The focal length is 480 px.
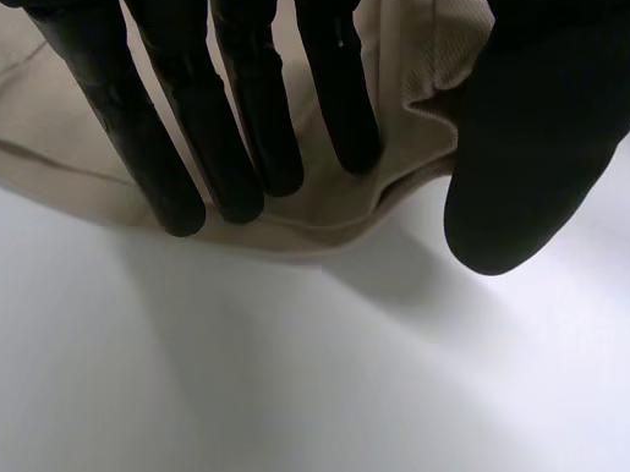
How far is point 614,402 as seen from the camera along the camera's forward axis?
166 mm

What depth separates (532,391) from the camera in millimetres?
167

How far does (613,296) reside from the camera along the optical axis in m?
0.184

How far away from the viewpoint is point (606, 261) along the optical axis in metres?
0.191

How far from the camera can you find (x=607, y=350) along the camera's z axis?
17.5cm

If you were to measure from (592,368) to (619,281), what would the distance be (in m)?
0.039

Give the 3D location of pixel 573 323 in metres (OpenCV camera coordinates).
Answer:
(0.098, 0.033, 0.179)

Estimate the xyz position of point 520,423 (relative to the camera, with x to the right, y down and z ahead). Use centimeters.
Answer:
(7.1, 6.5, 16.3)

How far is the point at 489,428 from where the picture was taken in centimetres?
16.2

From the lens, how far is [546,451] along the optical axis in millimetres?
159

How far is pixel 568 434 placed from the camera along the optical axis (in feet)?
0.528

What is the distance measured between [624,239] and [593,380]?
0.208ft

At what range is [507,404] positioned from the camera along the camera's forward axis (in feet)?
0.543

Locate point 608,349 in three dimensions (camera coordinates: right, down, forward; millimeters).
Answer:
(110, 42, 175)
